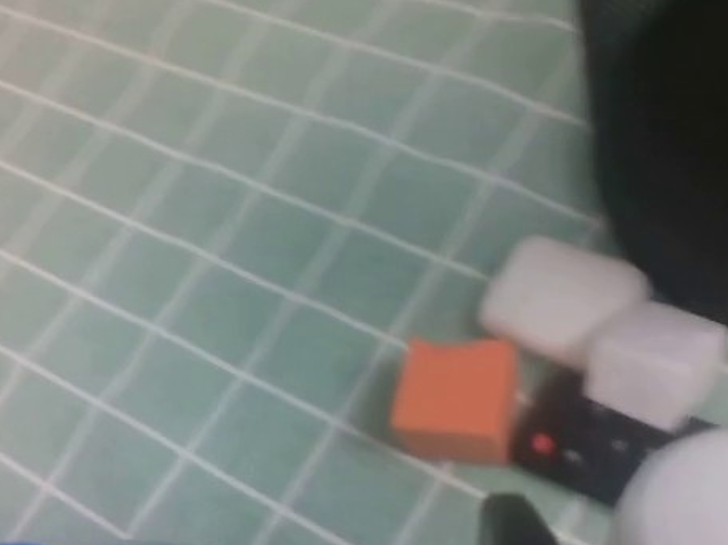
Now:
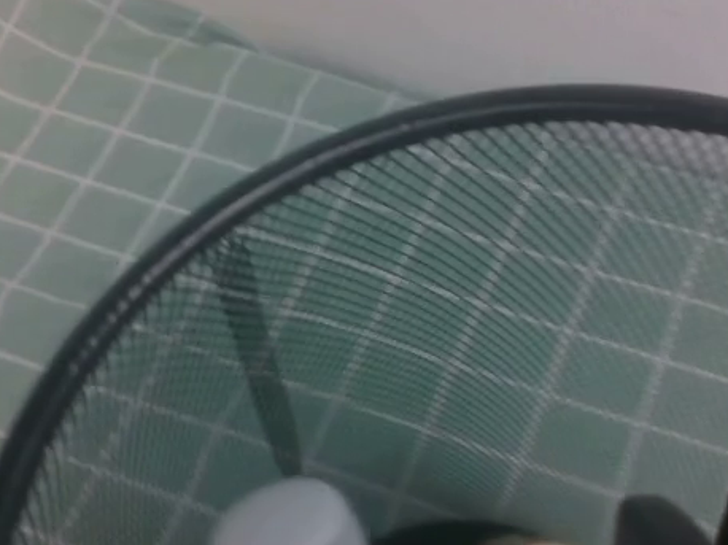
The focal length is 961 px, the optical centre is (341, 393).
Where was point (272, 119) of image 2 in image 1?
out of view
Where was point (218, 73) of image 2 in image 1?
out of view
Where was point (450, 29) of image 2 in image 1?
out of view
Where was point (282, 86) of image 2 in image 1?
out of view
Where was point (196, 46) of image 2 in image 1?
out of view
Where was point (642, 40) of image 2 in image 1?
out of view
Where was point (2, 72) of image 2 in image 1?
out of view
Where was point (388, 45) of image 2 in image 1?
out of view
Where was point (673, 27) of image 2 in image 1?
out of view
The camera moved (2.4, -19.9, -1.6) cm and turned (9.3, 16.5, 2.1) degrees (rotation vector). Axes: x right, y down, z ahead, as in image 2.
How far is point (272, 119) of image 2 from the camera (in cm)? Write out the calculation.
Same point in image 1: out of view, so can't triangulate
Estimated depth ≈ 54.7 cm
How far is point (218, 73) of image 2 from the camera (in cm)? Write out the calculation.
Same point in image 1: out of view, so can't triangulate
Estimated depth ≈ 55.5 cm
